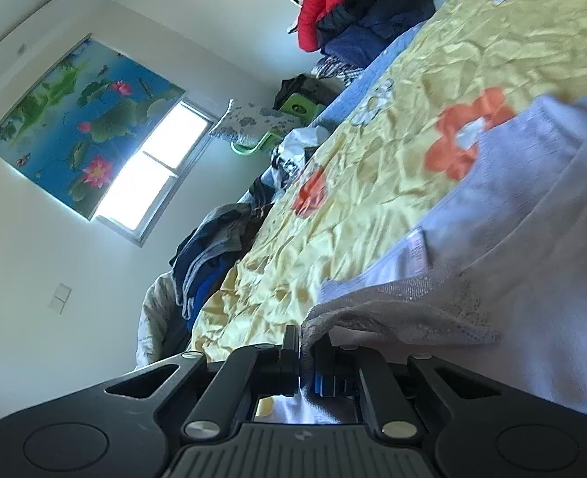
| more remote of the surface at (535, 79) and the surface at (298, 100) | the surface at (298, 100) |
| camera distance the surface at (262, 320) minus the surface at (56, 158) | -1433 millimetres |
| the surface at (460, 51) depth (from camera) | 326 millimetres |
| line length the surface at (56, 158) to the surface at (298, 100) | 1748 millimetres |
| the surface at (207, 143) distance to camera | 2348 millimetres |
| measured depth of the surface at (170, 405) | 64 millimetres |
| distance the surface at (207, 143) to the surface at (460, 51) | 2235 millimetres |
